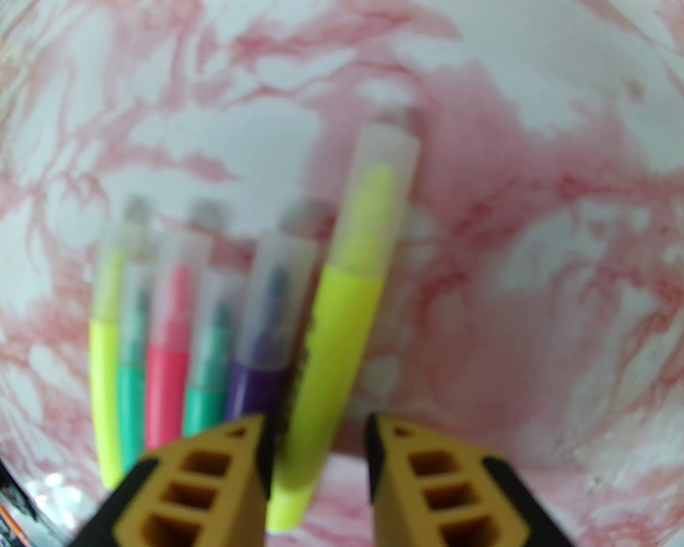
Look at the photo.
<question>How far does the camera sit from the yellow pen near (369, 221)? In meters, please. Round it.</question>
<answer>0.08 m</answer>
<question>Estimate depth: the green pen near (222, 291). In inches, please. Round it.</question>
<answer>4 in</answer>
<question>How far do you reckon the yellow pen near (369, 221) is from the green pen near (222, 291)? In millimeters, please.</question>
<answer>46 mm</answer>
